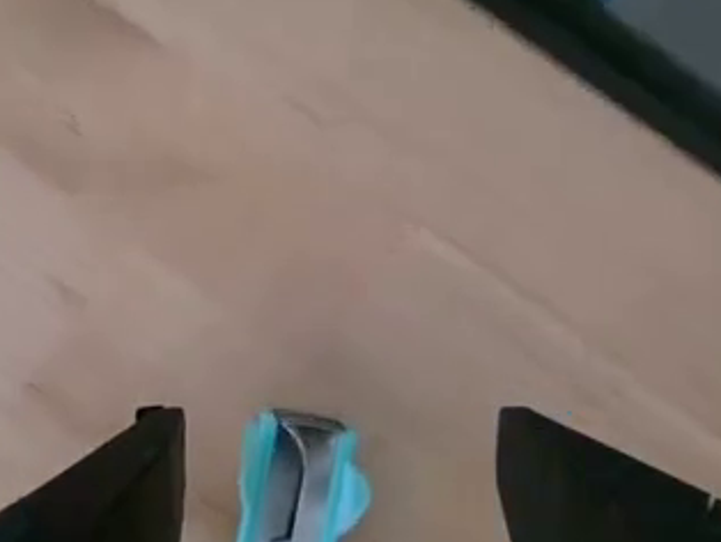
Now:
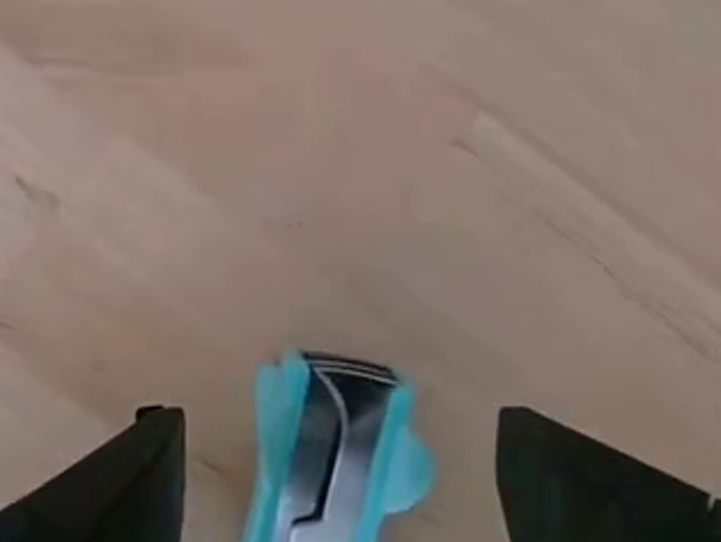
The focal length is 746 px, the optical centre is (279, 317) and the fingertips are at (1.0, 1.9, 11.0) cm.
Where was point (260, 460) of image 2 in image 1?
[242, 495]
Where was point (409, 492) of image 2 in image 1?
[353, 514]
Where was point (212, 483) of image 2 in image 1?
[206, 516]
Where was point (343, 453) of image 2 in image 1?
[306, 486]
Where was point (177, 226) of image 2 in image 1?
[176, 314]
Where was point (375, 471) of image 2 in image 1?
[330, 500]
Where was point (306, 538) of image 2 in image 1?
out of view
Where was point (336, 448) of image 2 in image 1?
[300, 483]
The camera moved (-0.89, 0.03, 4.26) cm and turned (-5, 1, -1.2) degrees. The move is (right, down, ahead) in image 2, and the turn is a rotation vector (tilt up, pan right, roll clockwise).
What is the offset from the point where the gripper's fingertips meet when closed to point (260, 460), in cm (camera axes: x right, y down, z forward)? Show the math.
Match in image 1: (242, 495)
Lens distortion: small
Without the rotation = (242, 495) rotated by (5, -1, 1.2) degrees = (227, 427)
Shift in x = 227 - 260 = -33 px
Pixels from centre = 227 - 279 = -52 px
Depth = (focal length × move right - pixels from centre × move ahead) / shift = (746 × (-0.89) - (-52) × 4.26) / (-33) = (-663.94 - (-221.52)) / (-33) = -442.42 / (-33) = 13.4 cm
Right of the camera = (x - centre x) × depth / focal length = (260 - 279) × 13.4 / 746 = -0.3 cm
Down from the camera = (y - centre y) × depth / focal length = (460 - 317) × 13.4 / 746 = 2.6 cm
Offset = (right, down, depth) - fingertips = (-0.3, 2.6, 13.4) - (1.0, 1.9, 11.0) = (-1.3, 0.7, 2.4) cm
If I closed now, would that point be between the fingertips? no
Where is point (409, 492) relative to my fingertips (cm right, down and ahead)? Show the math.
Match in image 1: (353, 514)
Lens distortion: small
Without the rotation = (353, 514) rotated by (5, -1, 1.2) degrees = (335, 447)
Shift in x = 335 - 409 = -74 px
Pixels from centre = 335 - 279 = 56 px
Depth = (focal length × move right - pixels from centre × move ahead) / shift = (746 × (-0.89) - 56 × 4.26) / (-74) = (-663.94 - 238.56) / (-74) = -902.5 / (-74) = 12.2 cm
Right of the camera = (x - centre x) × depth / focal length = (409 - 279) × 12.2 / 746 = 2.1 cm
Down from the camera = (y - centre y) × depth / focal length = (492 - 317) × 12.2 / 746 = 2.9 cm
Offset = (right, down, depth) - fingertips = (2.1, 2.9, 12.2) - (1.0, 1.9, 11.0) = (1.1, 1.0, 1.2) cm
If I closed now, would that point be between the fingertips? maybe
